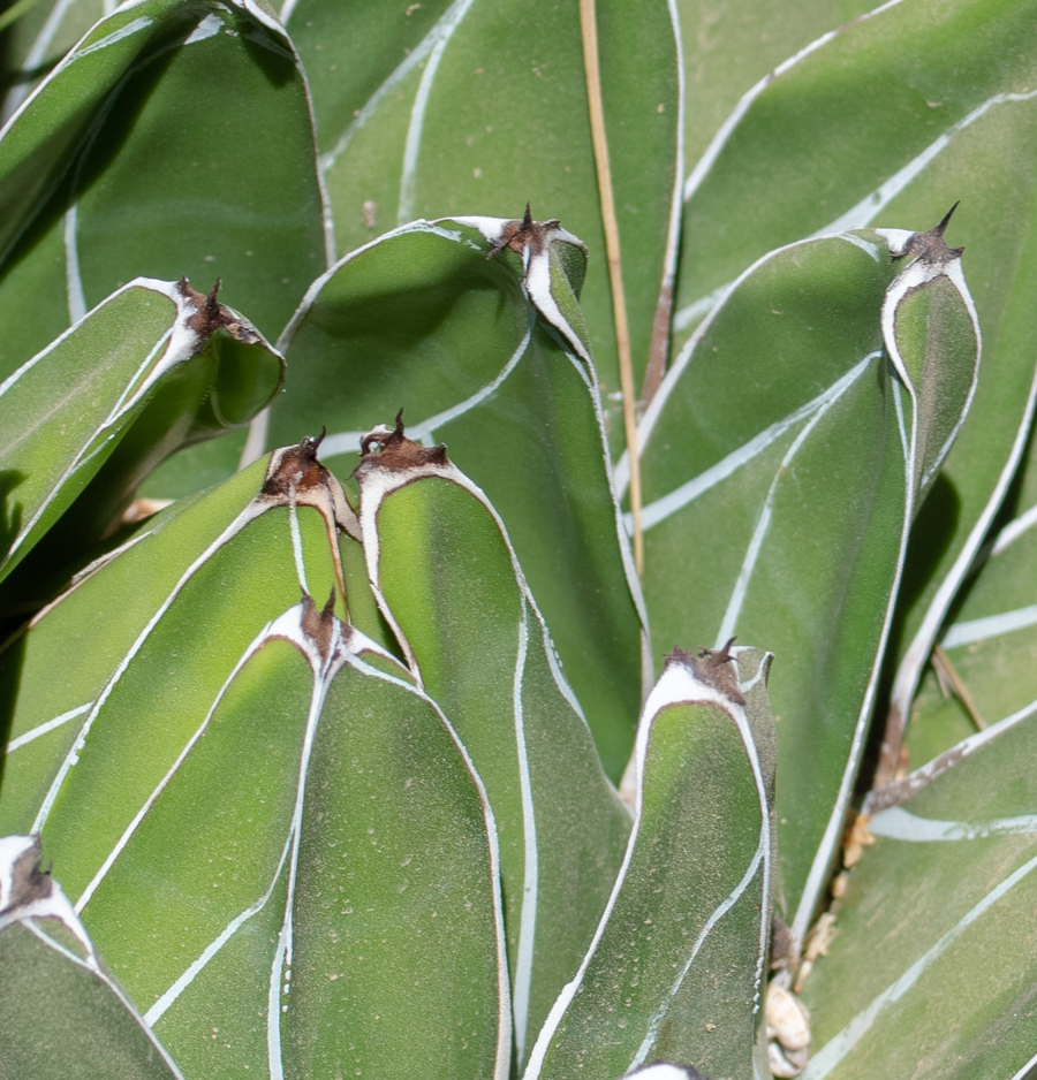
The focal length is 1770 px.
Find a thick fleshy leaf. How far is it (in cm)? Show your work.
Location: (804, 497)
Opposite edges: (799, 941), (833, 238)
Size in pixels = √((833 − 799)² + (941 − 238)²) = 704 px
True size ≈ 11.5 cm
Distance = focal length × true size ÷ size in pixels = 1770 × 11.5 ÷ 704 = 28.9 cm
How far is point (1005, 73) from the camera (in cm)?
29.9
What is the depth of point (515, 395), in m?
0.280
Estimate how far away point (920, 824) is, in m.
0.304
